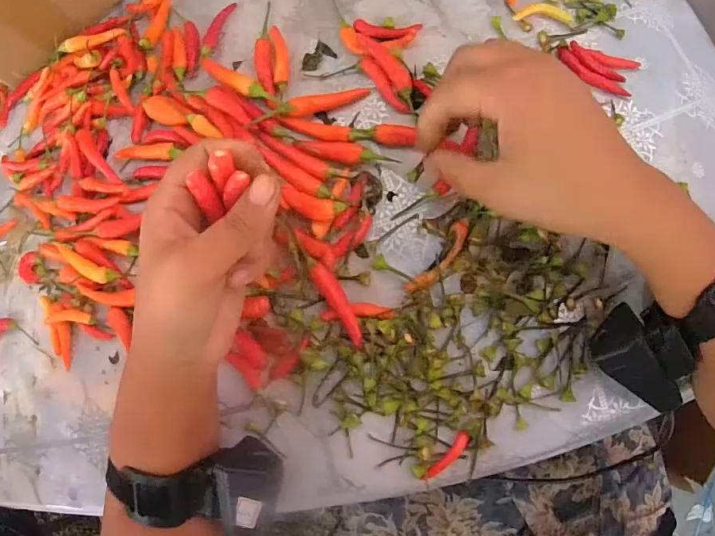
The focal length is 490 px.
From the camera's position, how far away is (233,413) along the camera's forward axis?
29.2 cm

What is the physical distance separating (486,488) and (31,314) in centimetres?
44.2

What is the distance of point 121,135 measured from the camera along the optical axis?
343 mm

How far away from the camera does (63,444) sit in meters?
0.307

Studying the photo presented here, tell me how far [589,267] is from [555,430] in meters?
0.098

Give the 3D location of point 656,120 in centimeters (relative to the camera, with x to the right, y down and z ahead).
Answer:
(21.2, -9.5, 28.1)

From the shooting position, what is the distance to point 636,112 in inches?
11.23

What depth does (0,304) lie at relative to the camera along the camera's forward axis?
33.8 centimetres

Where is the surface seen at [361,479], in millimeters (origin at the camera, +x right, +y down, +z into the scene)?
(6, 127, 275)

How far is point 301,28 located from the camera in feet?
1.096

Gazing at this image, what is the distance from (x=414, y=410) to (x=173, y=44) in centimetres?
32.4

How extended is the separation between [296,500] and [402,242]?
0.568 feet

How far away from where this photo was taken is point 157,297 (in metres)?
0.208

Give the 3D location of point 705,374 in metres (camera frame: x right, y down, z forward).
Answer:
(0.201, 0.062, 0.221)

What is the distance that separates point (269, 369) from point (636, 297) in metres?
0.235

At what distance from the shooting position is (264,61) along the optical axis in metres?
0.327

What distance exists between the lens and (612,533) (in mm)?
365

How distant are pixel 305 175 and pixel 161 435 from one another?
0.583 ft
